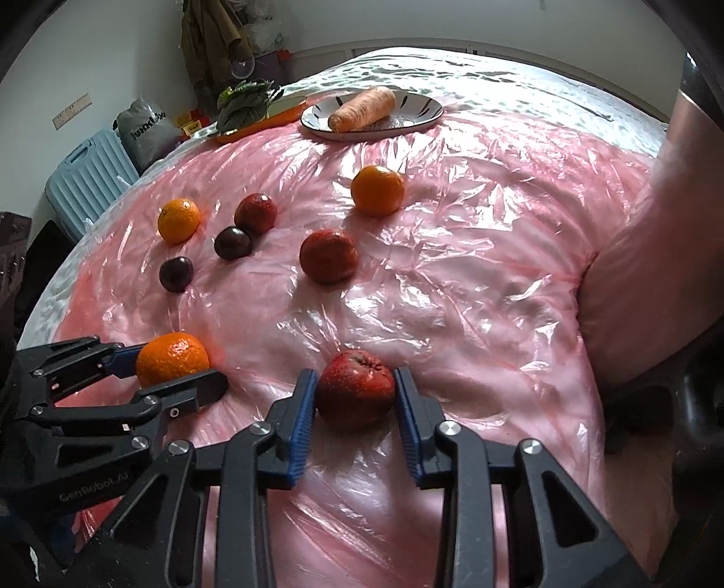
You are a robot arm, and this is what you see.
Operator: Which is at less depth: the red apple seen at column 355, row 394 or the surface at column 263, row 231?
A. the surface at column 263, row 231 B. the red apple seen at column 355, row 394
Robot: B
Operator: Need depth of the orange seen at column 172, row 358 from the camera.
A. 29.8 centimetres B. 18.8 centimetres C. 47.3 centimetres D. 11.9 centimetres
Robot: D
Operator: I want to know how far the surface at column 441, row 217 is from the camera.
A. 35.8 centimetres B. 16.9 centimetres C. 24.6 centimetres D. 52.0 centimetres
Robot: B
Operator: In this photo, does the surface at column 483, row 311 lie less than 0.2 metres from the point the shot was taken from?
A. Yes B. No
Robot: A
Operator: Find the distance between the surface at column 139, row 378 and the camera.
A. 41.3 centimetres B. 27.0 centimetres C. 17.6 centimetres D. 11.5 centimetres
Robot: D
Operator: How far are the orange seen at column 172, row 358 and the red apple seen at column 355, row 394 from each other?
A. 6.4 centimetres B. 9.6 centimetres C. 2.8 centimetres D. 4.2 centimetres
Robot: B
